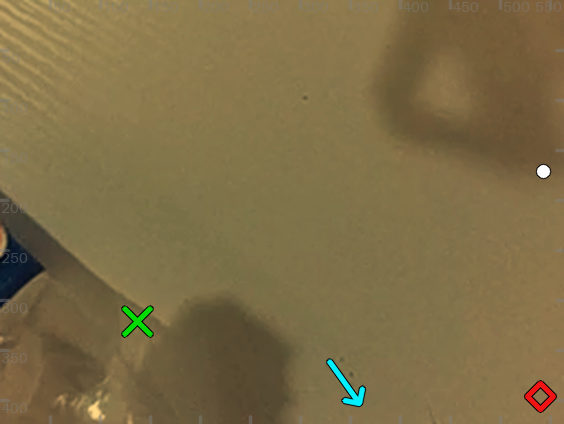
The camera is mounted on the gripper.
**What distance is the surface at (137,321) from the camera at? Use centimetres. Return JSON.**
{"result_cm": 25.2}

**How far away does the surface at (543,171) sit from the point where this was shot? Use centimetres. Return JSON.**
{"result_cm": 22.3}

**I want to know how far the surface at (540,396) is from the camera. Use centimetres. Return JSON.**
{"result_cm": 23.8}

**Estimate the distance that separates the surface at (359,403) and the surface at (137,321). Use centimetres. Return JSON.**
{"result_cm": 8.1}

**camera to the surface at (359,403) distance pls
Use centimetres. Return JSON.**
{"result_cm": 24.8}

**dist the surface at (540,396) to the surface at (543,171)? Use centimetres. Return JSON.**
{"result_cm": 7.6}

